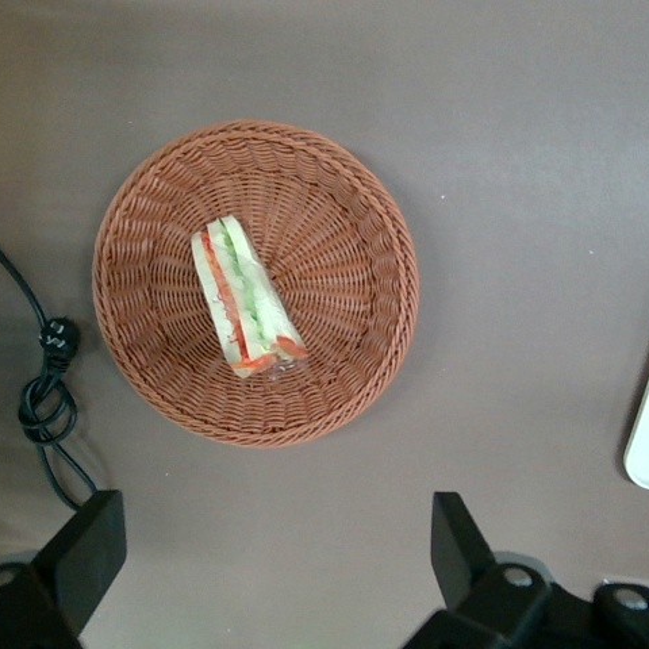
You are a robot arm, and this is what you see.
Give the sandwich's coordinates in the camera frame, in centimeters, with axes x right, y down, z forward.
-4.9, 0.6, 41.3
